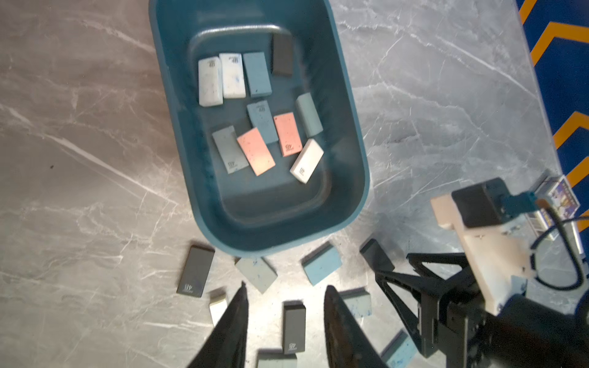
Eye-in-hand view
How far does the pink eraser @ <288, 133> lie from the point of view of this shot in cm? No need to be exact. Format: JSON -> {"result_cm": 24}
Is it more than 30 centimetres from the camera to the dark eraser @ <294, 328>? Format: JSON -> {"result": false}
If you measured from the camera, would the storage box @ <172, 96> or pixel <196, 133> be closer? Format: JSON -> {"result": "storage box @ <172, 96>"}
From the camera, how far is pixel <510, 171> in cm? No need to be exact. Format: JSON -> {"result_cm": 34}
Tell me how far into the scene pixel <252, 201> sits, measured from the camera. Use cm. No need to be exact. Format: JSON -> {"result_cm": 24}
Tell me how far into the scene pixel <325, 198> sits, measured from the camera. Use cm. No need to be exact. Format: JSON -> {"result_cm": 25}
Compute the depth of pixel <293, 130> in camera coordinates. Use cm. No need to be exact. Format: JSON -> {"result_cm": 24}
